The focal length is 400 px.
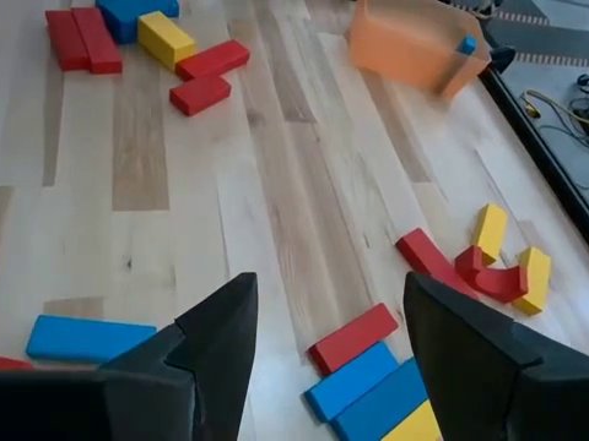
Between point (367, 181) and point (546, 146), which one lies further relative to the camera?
point (546, 146)

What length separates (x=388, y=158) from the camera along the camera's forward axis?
1.521 feet

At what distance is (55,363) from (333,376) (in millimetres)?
187

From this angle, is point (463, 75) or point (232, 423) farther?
point (463, 75)

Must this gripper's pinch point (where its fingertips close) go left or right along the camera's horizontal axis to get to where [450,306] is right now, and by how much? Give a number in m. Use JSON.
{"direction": "right", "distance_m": 0.022}

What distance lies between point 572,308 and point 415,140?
25.5cm

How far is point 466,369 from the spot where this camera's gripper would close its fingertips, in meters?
0.042

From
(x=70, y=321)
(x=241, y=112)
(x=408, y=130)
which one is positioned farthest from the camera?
(x=408, y=130)

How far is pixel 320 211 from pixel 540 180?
0.339 meters

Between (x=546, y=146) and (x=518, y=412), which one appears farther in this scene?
(x=546, y=146)

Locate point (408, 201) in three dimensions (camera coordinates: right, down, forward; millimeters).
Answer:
(124, -21, 435)

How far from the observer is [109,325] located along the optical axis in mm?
263

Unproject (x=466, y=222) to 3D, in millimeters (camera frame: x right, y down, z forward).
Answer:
(193, 2, 445)

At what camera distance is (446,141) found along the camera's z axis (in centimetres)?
51.7

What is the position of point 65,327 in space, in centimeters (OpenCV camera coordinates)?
(-14.8, 6.9, 25.4)

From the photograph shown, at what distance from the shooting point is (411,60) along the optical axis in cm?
53.5

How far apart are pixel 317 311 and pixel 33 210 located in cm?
23.8

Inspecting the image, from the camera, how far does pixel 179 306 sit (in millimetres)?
299

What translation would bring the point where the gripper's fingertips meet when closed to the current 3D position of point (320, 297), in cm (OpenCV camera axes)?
(1.3, 4.6, 23.1)

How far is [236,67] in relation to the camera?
1.540ft

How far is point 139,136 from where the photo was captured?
374 millimetres

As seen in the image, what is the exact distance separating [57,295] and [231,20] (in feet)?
1.342

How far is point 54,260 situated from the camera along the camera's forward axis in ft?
0.949

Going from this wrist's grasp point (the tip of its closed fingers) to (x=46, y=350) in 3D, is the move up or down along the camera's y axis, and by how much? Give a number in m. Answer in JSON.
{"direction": "down", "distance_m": 0.062}

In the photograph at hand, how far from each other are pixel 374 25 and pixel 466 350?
1.688ft

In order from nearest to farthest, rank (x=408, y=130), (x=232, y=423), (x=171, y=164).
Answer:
1. (x=232, y=423)
2. (x=171, y=164)
3. (x=408, y=130)

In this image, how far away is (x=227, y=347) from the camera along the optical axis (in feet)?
0.254
